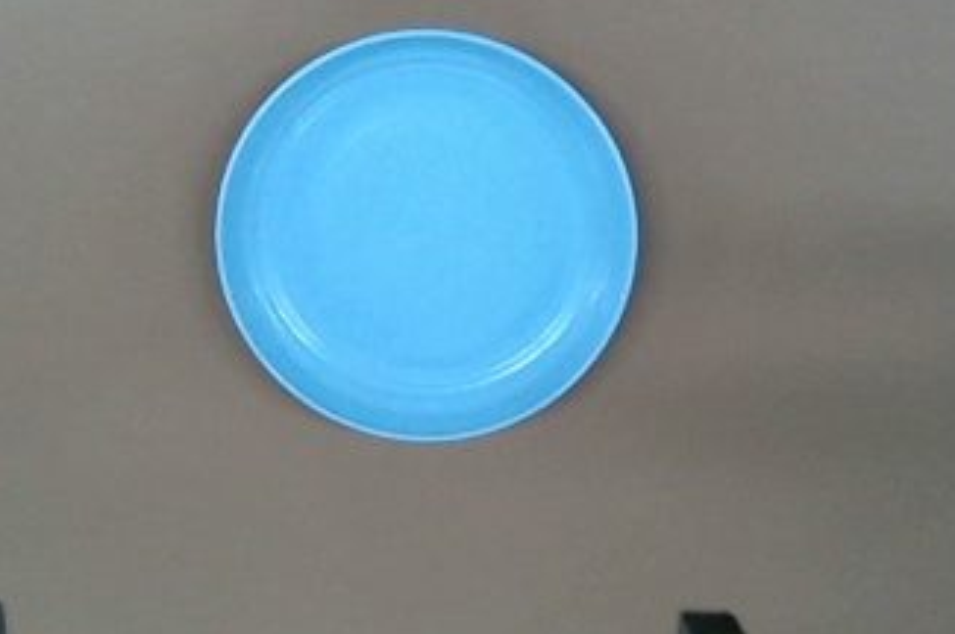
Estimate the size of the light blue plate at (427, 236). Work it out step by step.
True size ≈ 20.1 cm
Opposite edges: (215, 236), (639, 236)
Apparent size = 639 - 215 = 424 px
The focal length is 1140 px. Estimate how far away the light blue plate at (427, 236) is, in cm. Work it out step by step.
Depth = focal length * true size / apparent size = 1140 * 20.1 / 424 = 54.0 cm
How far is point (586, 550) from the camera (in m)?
0.587
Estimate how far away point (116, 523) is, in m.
0.595
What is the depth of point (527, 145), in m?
0.544
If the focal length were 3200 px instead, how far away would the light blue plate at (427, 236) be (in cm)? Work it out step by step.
Depth = focal length * true size / apparent size = 3200 * 20.1 / 424 = 151.7 cm
